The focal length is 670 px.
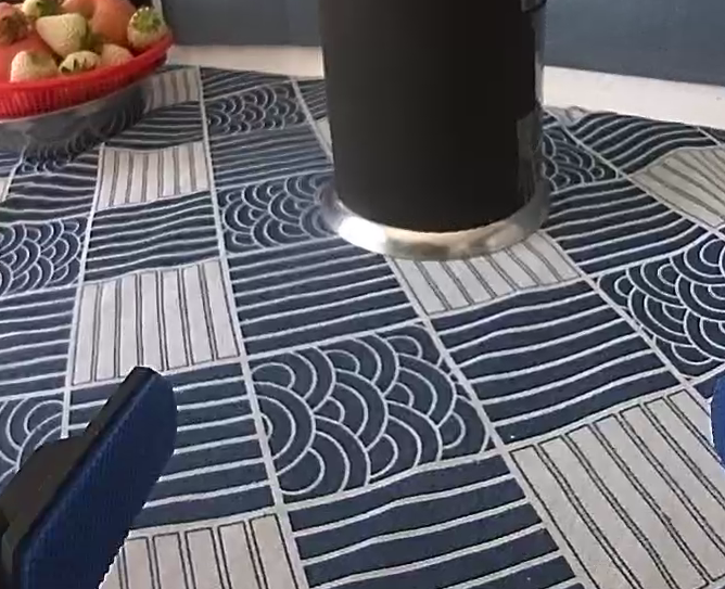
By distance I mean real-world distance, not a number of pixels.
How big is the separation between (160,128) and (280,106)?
0.090 metres

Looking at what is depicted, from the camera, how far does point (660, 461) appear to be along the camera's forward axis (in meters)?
0.195

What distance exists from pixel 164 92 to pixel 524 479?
1.429ft

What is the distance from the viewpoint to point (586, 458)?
7.94 inches

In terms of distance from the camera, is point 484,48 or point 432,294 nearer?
point 484,48

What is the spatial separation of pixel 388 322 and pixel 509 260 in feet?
0.219

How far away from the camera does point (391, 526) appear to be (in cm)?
19.1

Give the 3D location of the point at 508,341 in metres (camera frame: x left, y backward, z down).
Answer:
(-0.055, -0.251, 0.018)

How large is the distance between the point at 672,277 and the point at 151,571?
0.775 ft

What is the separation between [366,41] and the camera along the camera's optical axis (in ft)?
0.851

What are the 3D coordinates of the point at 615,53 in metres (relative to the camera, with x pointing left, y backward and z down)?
(-0.190, -0.453, -0.178)

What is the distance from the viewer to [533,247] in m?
0.302

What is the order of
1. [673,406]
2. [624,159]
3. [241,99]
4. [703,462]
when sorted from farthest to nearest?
1. [241,99]
2. [624,159]
3. [673,406]
4. [703,462]

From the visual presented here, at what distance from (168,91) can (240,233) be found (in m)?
0.242

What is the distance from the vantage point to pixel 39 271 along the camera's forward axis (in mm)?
317

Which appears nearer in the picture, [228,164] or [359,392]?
[359,392]

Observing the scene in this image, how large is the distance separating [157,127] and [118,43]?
68mm

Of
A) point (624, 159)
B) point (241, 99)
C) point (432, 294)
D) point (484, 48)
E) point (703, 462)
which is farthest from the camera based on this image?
point (241, 99)

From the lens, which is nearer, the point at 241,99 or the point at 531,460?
the point at 531,460

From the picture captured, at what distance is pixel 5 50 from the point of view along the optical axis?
386mm

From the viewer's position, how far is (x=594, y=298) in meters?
0.267

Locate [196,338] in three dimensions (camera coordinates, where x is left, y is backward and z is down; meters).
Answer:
(0.068, -0.270, 0.019)

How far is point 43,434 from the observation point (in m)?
0.228
